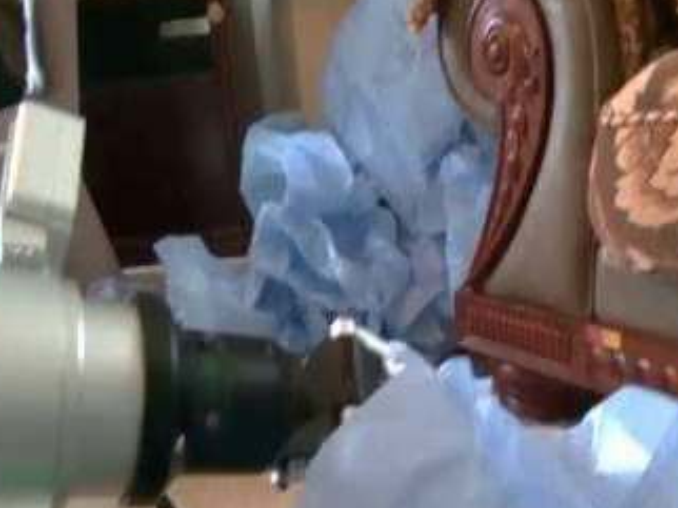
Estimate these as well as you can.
Question: Would pixel (514,285) be more than 2000 millimetres from the camera in this shot?
Answer: Nope

Question: Would pixel (615,361) be more than 400 millimetres from the camera in this shot?
Answer: Yep

Question: Would pixel (561,357) be more than 700 millimetres from the camera in this shot?
Answer: Yep

